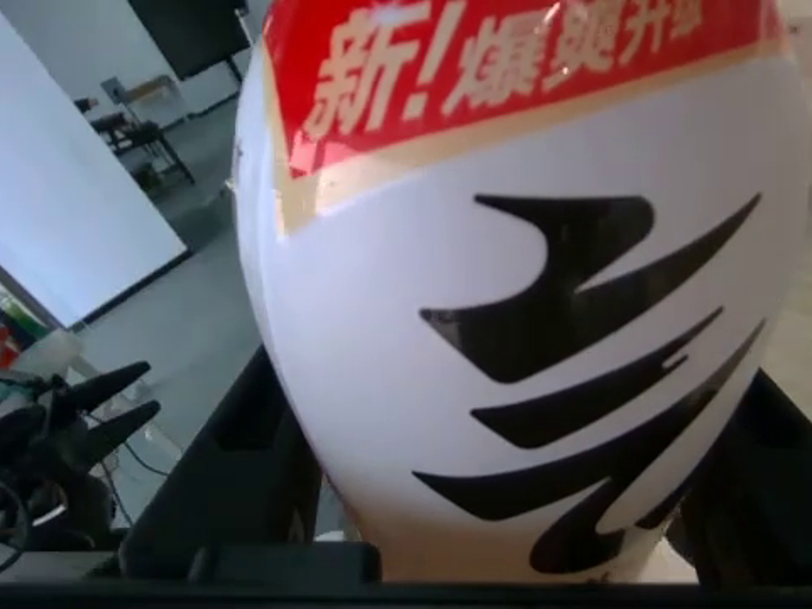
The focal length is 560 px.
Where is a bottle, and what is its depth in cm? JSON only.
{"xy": [525, 176], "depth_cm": 5.4}
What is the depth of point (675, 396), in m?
0.07
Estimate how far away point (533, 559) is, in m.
0.08
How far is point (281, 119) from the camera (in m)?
0.06
